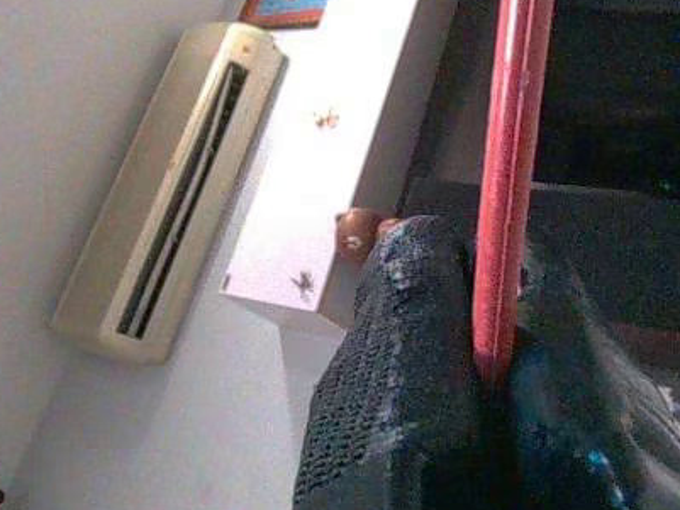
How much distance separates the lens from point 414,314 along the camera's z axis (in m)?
0.068

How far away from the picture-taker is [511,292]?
0.065 metres

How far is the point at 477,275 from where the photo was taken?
0.066 metres

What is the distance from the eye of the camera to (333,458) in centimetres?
6.2

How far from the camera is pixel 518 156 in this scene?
0.062 m

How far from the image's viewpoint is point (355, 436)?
2.41 inches

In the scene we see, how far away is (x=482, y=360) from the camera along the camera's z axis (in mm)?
67

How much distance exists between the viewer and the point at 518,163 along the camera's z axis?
6.2cm

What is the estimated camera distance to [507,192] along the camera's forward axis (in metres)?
0.063
